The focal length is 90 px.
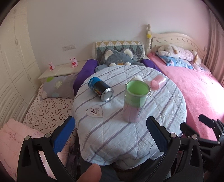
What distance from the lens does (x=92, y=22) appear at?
0.960 meters

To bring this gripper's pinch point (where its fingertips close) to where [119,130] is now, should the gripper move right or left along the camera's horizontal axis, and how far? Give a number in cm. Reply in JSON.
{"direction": "right", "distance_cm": 3.0}

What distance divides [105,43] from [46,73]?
1.156 metres

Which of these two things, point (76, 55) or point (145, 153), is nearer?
point (145, 153)

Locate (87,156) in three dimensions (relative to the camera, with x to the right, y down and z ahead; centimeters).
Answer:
(-9.4, 26.5, 27.6)

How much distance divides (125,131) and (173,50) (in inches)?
52.63

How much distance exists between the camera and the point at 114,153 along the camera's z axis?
0.226 m

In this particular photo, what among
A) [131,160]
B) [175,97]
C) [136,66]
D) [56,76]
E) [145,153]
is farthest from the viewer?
[56,76]

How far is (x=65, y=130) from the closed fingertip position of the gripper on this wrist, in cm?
7.1

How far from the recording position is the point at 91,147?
25.9 cm

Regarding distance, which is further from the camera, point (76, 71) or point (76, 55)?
point (76, 55)

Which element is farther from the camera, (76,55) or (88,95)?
(76,55)

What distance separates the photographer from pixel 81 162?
0.302 m

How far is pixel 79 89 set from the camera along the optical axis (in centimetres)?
43.8

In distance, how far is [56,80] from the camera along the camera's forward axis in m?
1.041

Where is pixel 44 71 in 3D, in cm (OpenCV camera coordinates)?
(-129.2, -40.7, 132.1)

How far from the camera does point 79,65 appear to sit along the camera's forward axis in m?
1.249

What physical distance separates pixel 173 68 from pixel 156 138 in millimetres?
1175

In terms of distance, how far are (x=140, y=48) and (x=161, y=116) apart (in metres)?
1.085

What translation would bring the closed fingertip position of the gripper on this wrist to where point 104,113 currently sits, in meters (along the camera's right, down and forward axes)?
(-0.021, 0.043, 0.181)

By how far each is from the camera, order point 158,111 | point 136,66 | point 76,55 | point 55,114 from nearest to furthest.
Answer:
1. point 158,111
2. point 136,66
3. point 55,114
4. point 76,55

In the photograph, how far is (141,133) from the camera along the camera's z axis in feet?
0.794

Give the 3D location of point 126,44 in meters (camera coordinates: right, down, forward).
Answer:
(0.229, -0.668, 1.062)

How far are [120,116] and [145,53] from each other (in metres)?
1.293

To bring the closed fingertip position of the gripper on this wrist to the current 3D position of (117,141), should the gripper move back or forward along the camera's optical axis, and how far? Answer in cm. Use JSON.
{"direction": "forward", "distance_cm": 10.1}

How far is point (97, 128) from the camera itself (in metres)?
0.267

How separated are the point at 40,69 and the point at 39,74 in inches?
4.45
